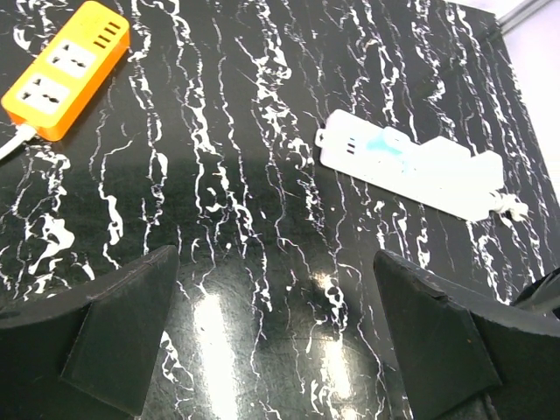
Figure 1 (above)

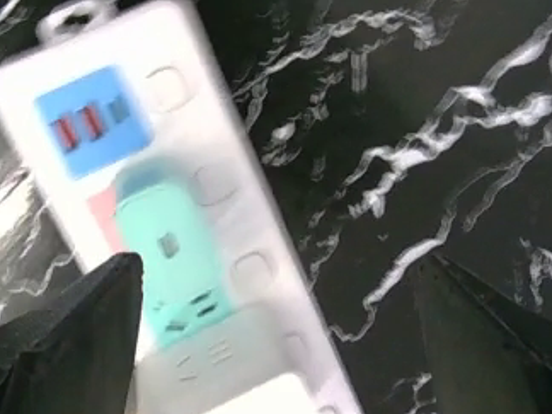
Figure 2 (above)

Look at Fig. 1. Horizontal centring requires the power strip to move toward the left.
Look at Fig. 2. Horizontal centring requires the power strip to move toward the right.
